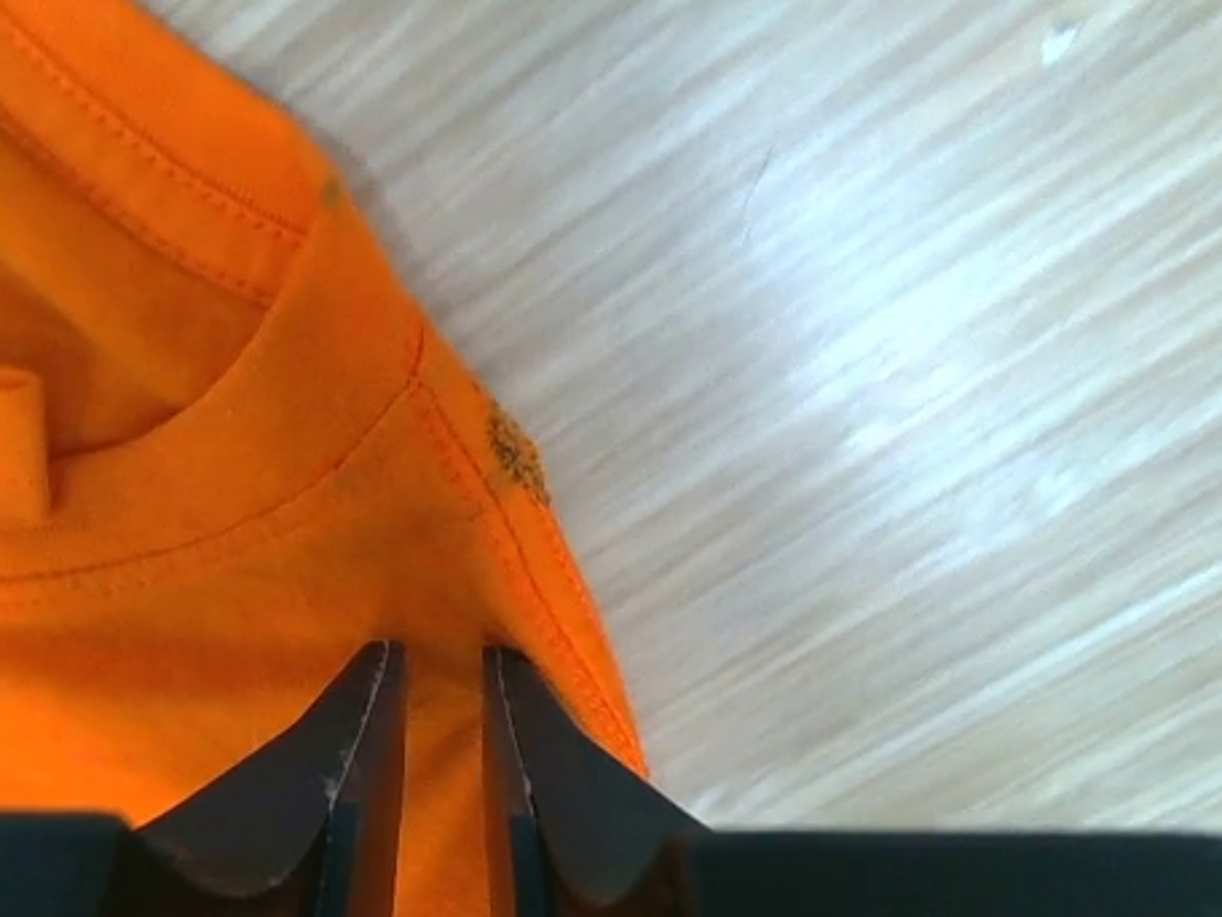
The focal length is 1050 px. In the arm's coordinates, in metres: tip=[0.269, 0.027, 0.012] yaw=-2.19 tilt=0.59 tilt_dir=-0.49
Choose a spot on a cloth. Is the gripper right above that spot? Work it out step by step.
Cloth: at (38, 430)
Going straight down, the gripper lands at: (440, 666)
Error right in the picture ~ -0.053 m
Error up in the picture ~ 0.035 m
Picture right, in the arm's axes = (cos(yaw), sin(yaw)) = (cos(-2.19), sin(-2.19)) = (-0.580, -0.814)
Picture up, in the arm's axes = (-sin(yaw), cos(yaw)) = (0.814, -0.580)
Move = error right * picture right + error up * picture up = -0.053 * (-0.580, -0.814) + 0.035 * (0.814, -0.580) = (0.059, 0.023) m
Target = tip + move = (0.269, 0.027) + (0.059, 0.023) = (0.328, 0.050) m
Length of the move = sqrt(0.059**2 + 0.023**2) = 0.063 m
Lined up (within 0.02 m)? 0.063 >= 0.02, so no
